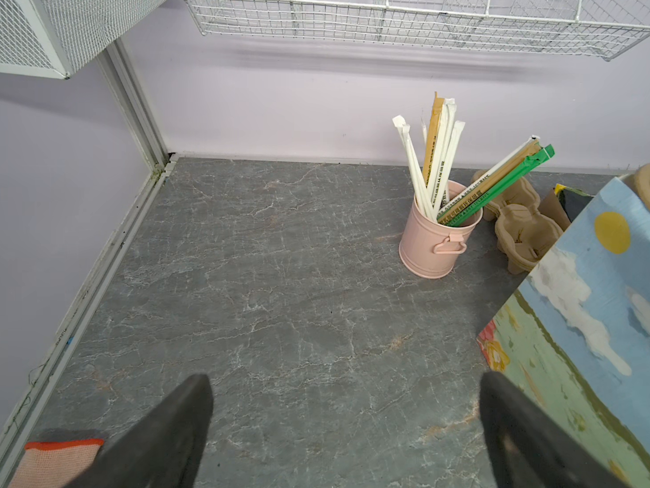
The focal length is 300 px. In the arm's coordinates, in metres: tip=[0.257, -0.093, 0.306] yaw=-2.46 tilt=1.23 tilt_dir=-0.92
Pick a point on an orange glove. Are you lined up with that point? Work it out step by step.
Orange glove: pixel (60, 460)
Going straight down, the gripper lands at: (317, 487)
Offset right in the picture: about -0.257 m
Offset up in the picture: about 0.022 m
Picture right, in the arm's axes = (cos(yaw), sin(yaw)) = (cos(-2.46), sin(-2.46)) = (-0.777, -0.630)
Picture up, in the arm's axes = (-sin(yaw), cos(yaw)) = (0.630, -0.777)
Move = offset right * picture right + offset up * picture up = -0.257 * (-0.777, -0.630) + 0.022 * (0.630, -0.777) = (0.214, 0.145) m
New position = tip + move = (0.257, -0.093) + (0.214, 0.145) = (0.471, 0.052) m
Distance to move = sqrt(0.214^2 + 0.145^2) = 0.258 m
Lined up (within 0.02 m)? 0.258 >= 0.02, so no
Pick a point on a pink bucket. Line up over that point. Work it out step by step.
Pink bucket: pixel (433, 245)
Going straight down, the gripper lands at: (317, 487)
Offset right in the picture: about 0.152 m
Offset up in the picture: about 0.238 m
Picture right, in the arm's axes = (cos(yaw), sin(yaw)) = (cos(-2.46), sin(-2.46)) = (-0.777, -0.630)
Picture up, in the arm's axes = (-sin(yaw), cos(yaw)) = (0.630, -0.777)
Move = offset right * picture right + offset up * picture up = 0.152 * (-0.777, -0.630) + 0.238 * (0.630, -0.777) = (0.032, -0.281) m
New position = tip + move = (0.257, -0.093) + (0.032, -0.281) = (0.289, -0.374) m
Distance to move = sqrt(0.032^2 + (-0.281)^2) = 0.283 m
Lined up already (within 0.02 m)? 0.283 >= 0.02, so no
